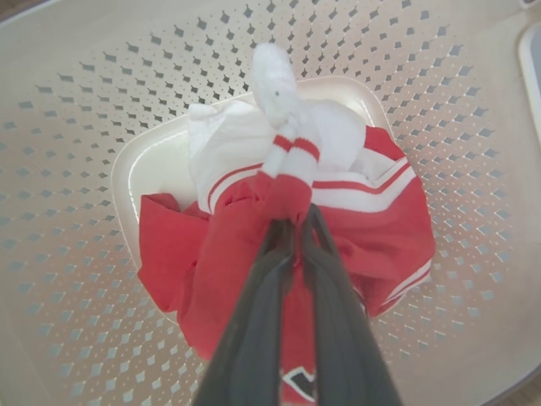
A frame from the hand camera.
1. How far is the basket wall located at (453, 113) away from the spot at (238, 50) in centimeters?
15.3 cm.
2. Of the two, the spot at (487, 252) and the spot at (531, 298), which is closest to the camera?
The spot at (531, 298).
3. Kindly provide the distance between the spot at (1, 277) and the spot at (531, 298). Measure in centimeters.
27.8 cm.
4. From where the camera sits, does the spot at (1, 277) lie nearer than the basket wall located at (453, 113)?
Yes.
